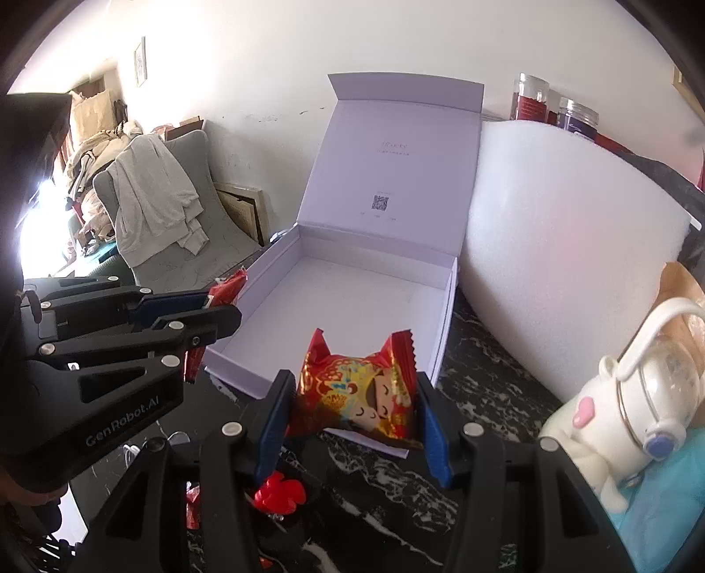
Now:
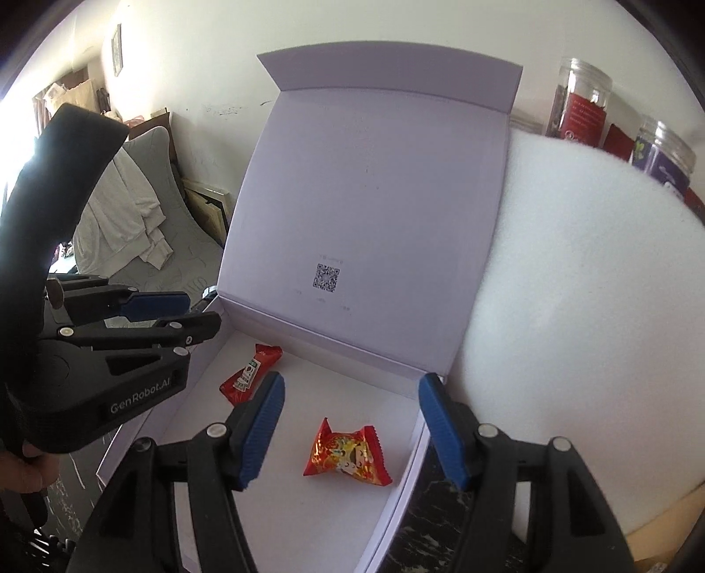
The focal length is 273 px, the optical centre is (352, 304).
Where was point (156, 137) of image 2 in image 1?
[196, 138]
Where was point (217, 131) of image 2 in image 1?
[254, 135]
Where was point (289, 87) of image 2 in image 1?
[344, 98]
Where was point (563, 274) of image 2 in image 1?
[511, 180]
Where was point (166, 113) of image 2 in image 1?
[199, 121]
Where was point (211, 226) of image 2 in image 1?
[242, 220]
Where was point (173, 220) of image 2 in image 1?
[209, 213]
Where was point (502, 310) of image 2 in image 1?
[484, 208]
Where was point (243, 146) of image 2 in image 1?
[280, 148]
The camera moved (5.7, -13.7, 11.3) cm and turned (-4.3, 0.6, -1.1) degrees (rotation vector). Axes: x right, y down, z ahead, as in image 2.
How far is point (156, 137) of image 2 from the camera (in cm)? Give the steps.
Match in image 1: (196, 138)
Lens distortion: too large to triangulate
Estimated depth ≈ 56.3 cm
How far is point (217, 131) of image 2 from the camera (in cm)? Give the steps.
Match in image 1: (254, 135)
Lens distortion: too large to triangulate
Estimated depth ≈ 57.6 cm
